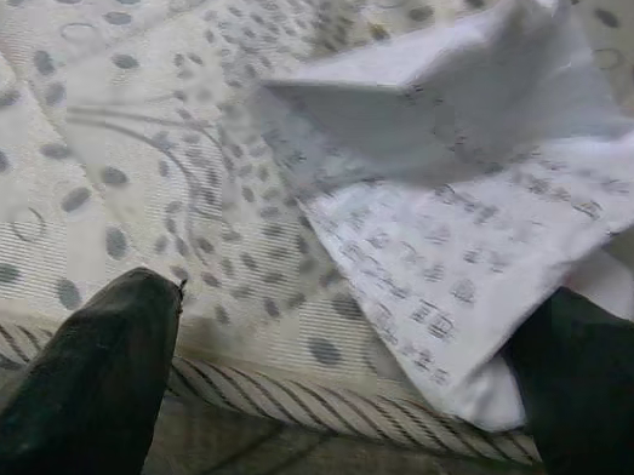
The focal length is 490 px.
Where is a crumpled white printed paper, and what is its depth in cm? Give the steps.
Pixel: (456, 233)
Opposite edges: (348, 282), (613, 98)
Span in the image = √((613 - 348)² + (282 - 98)²) = 323 px
Real span ≈ 6.9 cm
Depth = focal length · real span / span in the image = 490 · 6.9 / 323 = 10.5 cm
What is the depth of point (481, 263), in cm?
9.5
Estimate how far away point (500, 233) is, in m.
0.099
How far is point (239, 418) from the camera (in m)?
0.102
